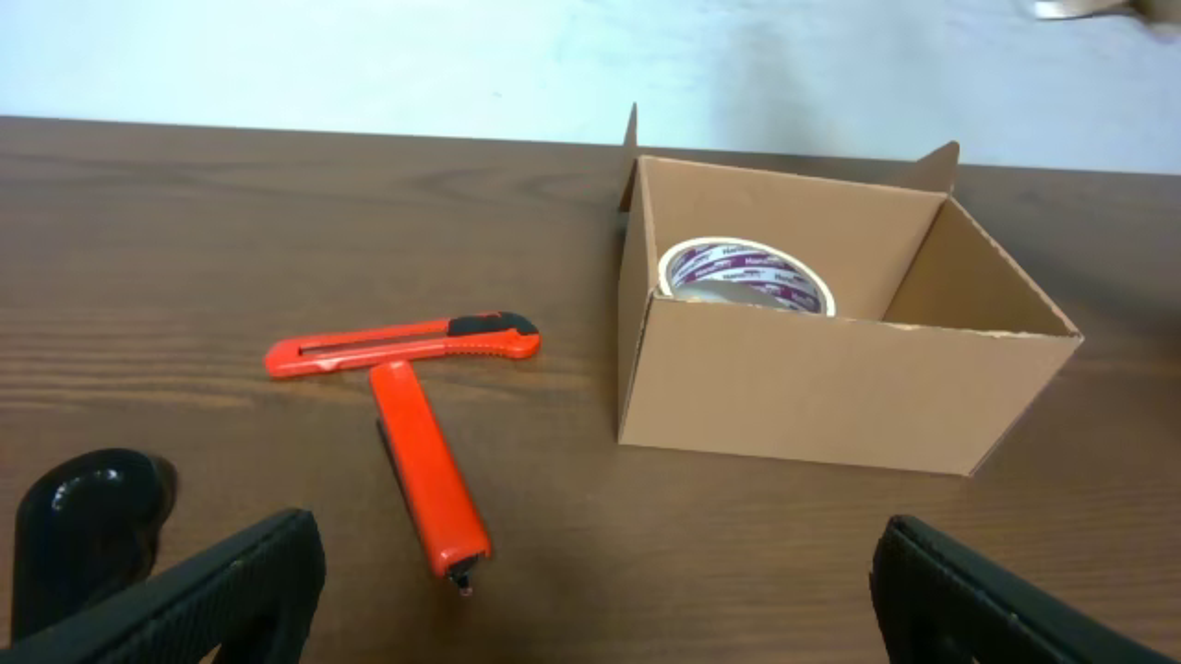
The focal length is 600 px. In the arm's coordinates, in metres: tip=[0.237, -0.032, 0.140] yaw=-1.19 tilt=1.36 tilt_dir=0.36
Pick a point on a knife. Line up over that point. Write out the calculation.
Knife: at (401, 345)
Spot straight below the gripper: below the picture
Gap right in the picture ~ -0.094 m
Gap up in the picture ~ 0.207 m
Picture right, in the arm's axes = (cos(yaw), sin(yaw)) = (cos(-1.19), sin(-1.19)) = (0.372, -0.928)
Picture up, in the arm's axes = (-sin(yaw), cos(yaw)) = (0.928, 0.372)
Move = gap right * picture right + gap up * picture up = -0.094 * (0.372, -0.928) + 0.207 * (0.928, 0.372) = (0.157, 0.164) m
Goal = tip + move = (0.237, -0.032) + (0.157, 0.164) = (0.394, 0.132) m
Distance to move = sqrt(0.157**2 + 0.164**2) = 0.227 m
Lined up before the move (within 0.02 m)? 0.227 >= 0.02, so no
